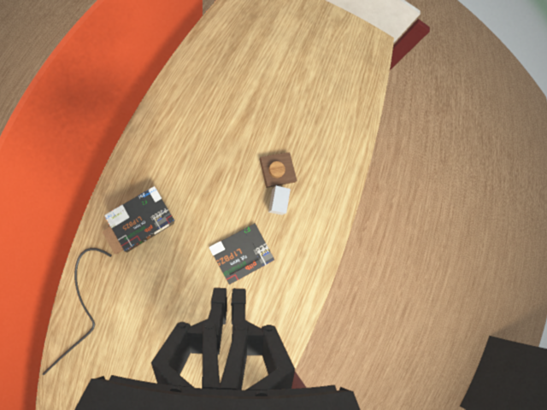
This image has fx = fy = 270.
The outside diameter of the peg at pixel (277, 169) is 0.032 m.
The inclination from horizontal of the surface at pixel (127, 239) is 12°.
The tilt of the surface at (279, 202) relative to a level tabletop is 0°.
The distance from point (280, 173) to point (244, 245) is 0.161 m.
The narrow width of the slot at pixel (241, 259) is 0.035 m.
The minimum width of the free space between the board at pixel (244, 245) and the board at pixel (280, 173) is 0.077 m.
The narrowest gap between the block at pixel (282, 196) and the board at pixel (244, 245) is 0.036 m.
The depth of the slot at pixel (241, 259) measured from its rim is 0.005 m.
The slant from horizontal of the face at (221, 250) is 0°.
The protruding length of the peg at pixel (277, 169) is 0.011 m.
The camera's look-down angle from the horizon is 75°.
